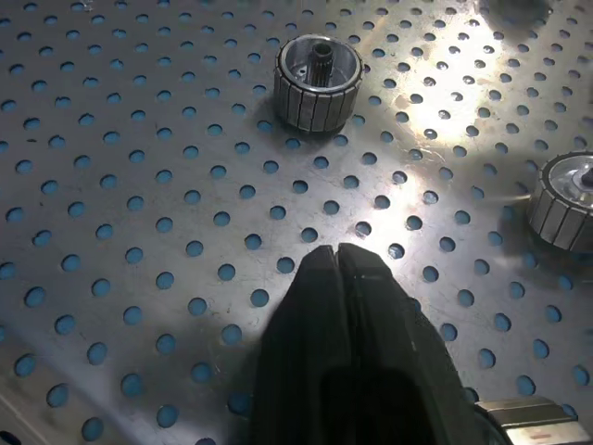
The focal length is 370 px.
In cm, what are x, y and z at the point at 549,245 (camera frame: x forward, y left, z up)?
(14.1, -9.8, -0.8)

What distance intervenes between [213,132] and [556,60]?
183 mm

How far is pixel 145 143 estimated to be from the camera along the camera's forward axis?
14.5 cm

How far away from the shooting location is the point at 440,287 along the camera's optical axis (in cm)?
12.8

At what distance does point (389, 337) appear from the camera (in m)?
0.06

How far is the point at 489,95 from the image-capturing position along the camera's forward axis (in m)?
0.18

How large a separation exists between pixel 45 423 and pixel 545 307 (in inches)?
6.40

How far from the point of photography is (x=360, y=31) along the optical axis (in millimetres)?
188

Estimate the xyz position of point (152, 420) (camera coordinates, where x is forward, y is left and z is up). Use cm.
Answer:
(10.3, 4.1, -5.6)

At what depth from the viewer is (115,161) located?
140 mm

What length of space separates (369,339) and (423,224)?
0.283 ft

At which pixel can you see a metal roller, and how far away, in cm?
(317, 82), 14.7 cm

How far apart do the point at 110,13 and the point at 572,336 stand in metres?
0.24

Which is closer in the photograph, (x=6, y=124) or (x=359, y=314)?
(x=359, y=314)

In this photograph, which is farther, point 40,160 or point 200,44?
point 200,44

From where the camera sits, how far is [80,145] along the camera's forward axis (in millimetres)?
142

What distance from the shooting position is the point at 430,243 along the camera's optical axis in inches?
5.37
